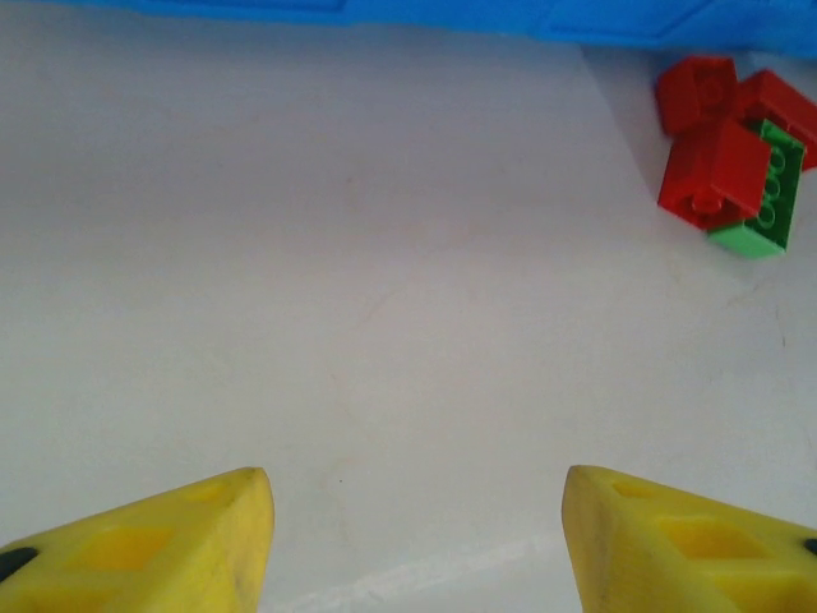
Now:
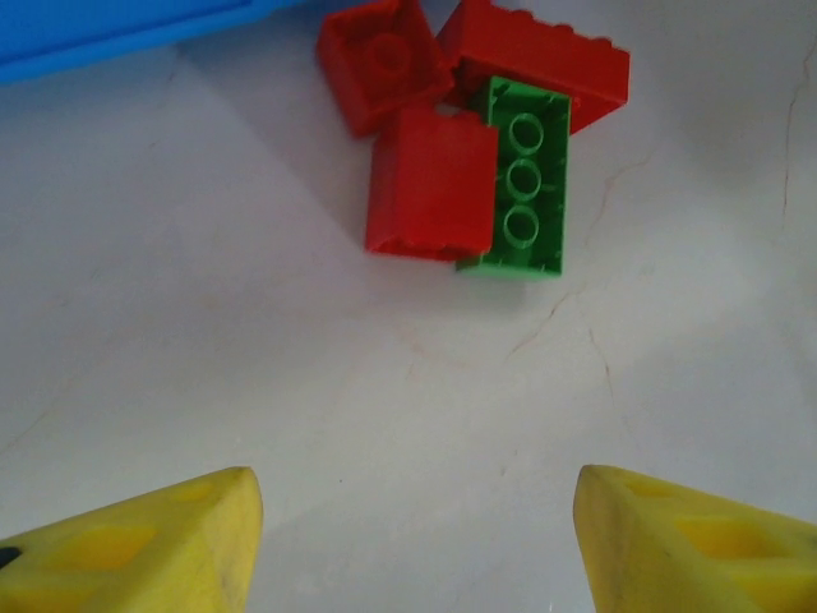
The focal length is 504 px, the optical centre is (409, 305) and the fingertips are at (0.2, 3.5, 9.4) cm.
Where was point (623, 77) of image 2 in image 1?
out of view
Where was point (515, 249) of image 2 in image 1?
[759, 225]
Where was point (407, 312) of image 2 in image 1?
[673, 252]
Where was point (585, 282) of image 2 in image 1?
[777, 276]
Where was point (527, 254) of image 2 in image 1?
[766, 232]
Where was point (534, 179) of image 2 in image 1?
[776, 189]
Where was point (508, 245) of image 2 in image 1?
[756, 221]
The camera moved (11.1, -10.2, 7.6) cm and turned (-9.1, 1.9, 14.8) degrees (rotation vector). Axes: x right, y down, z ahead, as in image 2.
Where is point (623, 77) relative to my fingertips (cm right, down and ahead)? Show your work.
Same point in image 1: out of view, so can't triangulate
Estimated depth ≈ 17.0 cm
Right of the camera = (x - centre x) × depth / focal length = (623 - 409) × 17.0 / 504 = 7.2 cm
Down from the camera = (y - centre y) × depth / focal length = (77 - 305) × 17.0 / 504 = -7.7 cm
Offset = (right, down, depth) - fingertips = (7.2, -7.7, 17.0) - (0.2, 3.5, 9.4) = (7.0, -11.2, 7.6) cm
If I closed now, would that point be between the fingertips? no
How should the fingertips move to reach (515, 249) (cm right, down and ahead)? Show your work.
Same point in image 1: (759, 225)
Lens distortion: small
Corrected for the turn = (759, 225) rotated by (9.1, -1.9, -14.8) degrees = (709, 55)
Shift in x = 709 - 515 = 194 px
Pixels from centre = 709 - 409 = 300 px
Depth = (focal length × move right - pixels from centre × move ahead) / shift = (504 × 11.1 - 300 × 7.6) / 194 = (5594.4 - 2280) / 194 = 3314.4 / 194 = 17.1 cm
Right of the camera = (x - centre x) × depth / focal length = (515 - 409) × 17.1 / 504 = 3.6 cm
Down from the camera = (y - centre y) × depth / focal length = (249 - 305) × 17.1 / 504 = -1.9 cm
Offset = (right, down, depth) - fingertips = (3.6, -1.9, 17.1) - (0.2, 3.5, 9.4) = (3.4, -5.4, 7.7) cm
If I closed now, would that point be between the fingertips? no
